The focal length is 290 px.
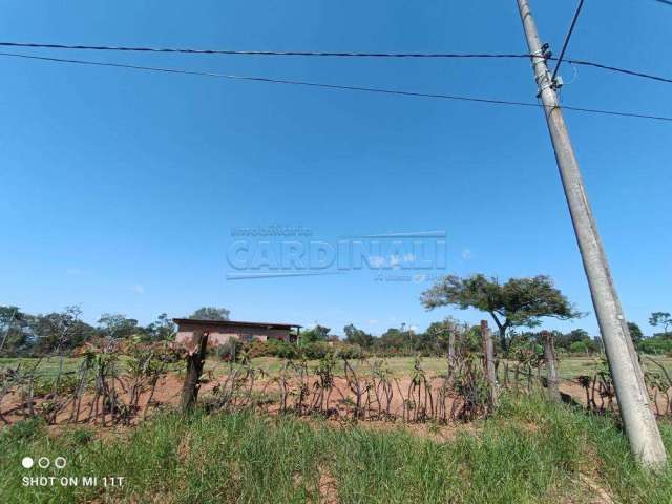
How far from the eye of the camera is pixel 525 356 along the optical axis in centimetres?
593

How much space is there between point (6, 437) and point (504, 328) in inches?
1119

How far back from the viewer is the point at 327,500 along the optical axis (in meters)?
2.44

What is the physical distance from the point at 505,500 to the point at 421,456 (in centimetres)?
77

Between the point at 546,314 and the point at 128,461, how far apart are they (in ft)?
97.1

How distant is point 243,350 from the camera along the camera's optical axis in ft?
16.8

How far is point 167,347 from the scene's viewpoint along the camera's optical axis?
17.4ft

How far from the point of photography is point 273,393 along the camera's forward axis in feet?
18.5

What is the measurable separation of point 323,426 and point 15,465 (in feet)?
9.92

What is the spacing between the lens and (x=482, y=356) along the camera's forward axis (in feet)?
17.3

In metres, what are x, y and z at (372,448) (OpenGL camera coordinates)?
(0.37, -2.03, -3.02)

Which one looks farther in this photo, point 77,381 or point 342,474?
point 77,381

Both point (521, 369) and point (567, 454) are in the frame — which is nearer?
point (567, 454)

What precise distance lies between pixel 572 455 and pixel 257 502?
3.16 metres

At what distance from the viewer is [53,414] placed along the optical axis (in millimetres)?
4043

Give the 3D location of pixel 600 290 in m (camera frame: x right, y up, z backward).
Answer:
(2.99, -0.43, -3.31)

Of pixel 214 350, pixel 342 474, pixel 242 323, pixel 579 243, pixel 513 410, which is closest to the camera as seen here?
pixel 342 474

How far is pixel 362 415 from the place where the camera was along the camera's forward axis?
4480mm

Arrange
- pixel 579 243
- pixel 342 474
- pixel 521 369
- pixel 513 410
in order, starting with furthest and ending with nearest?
pixel 521 369 > pixel 513 410 > pixel 579 243 > pixel 342 474

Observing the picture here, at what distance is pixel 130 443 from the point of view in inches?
123

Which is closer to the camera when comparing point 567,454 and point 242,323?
point 567,454

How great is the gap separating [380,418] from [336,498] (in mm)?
2179

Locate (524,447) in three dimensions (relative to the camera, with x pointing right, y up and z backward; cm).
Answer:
(198, -206, -308)
